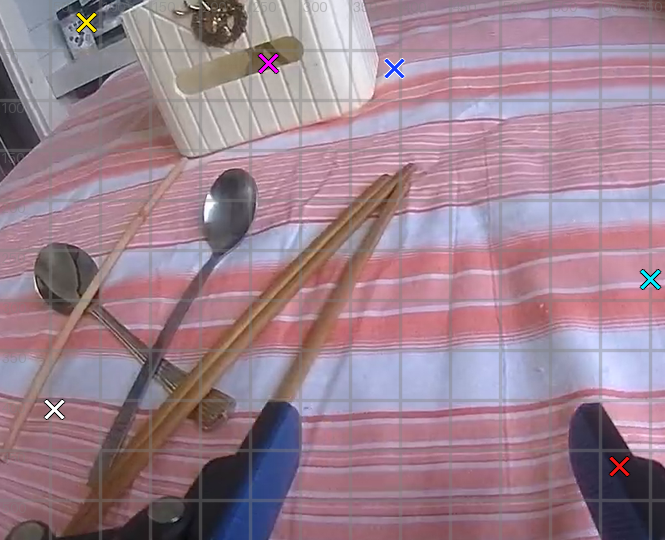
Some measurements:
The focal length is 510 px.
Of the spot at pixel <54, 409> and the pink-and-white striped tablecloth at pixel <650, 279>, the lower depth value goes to the pink-and-white striped tablecloth at pixel <650, 279>.
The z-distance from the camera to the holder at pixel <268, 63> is 328 millimeters.
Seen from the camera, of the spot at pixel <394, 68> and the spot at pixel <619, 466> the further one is the spot at pixel <394, 68>.
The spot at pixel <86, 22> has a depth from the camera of 861 millimeters.
